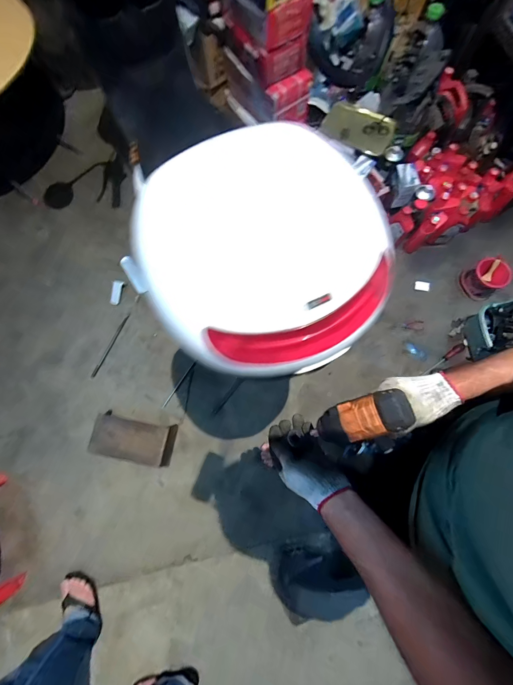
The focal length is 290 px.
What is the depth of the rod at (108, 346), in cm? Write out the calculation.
Endpoints: (129, 313), (91, 379)
True span ≈ 36.1 cm
Span in pixels = √((129 - 91)² + (379 - 313)²) = 76 px
Depth = focal length · true span / span in pixels = 290 · 36.1 / 76 = 137.8 cm
